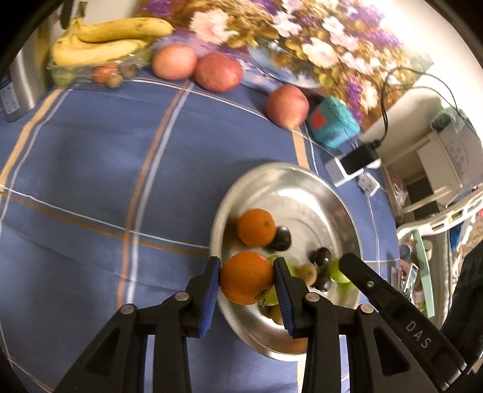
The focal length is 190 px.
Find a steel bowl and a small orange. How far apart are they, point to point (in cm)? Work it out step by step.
Steel bowl: pixel (301, 202), depth ≈ 25.0 cm
Small orange: pixel (255, 227), depth ≈ 17.3 cm
Difference across the image ≈ 7.4 cm
Depth difference = 25.0 − 17.3 = 7.7 cm
Straight-line distance = √(difference across the image² + depth difference²) = √(7.4² + 7.7²) = 10.7 cm
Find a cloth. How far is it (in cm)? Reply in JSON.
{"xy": [116, 182], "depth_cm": 15.2}
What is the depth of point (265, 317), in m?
0.174
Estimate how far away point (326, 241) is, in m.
0.254
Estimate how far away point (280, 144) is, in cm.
27.4
